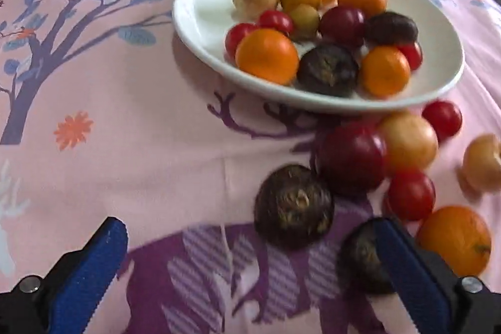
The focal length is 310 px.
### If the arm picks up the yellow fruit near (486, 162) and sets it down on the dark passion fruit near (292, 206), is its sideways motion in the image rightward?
no

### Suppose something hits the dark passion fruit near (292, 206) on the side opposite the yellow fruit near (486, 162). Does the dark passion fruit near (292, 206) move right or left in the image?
right

